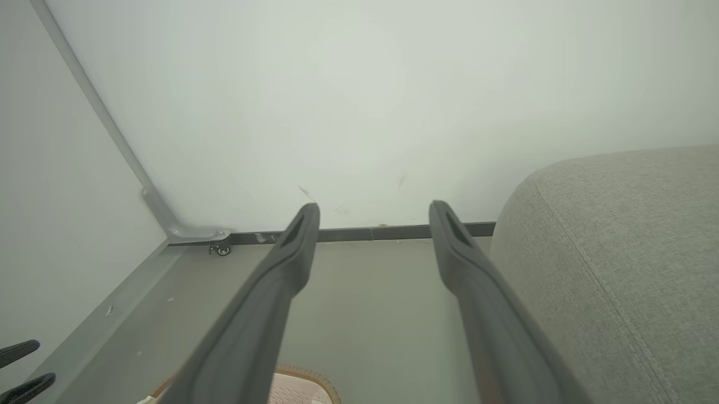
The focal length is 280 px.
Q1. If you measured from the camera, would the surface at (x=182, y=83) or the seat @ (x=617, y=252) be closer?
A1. The seat @ (x=617, y=252) is in front.

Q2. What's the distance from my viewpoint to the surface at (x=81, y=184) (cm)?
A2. 65.4 cm from the camera.

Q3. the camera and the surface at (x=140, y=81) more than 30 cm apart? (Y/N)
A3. Y

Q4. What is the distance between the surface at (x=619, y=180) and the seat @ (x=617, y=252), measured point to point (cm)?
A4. 10.5 cm or so.

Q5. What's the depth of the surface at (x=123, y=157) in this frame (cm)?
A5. The surface at (x=123, y=157) sits about 76.1 cm away.

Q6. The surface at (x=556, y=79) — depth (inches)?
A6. Depth: 20.2 in.

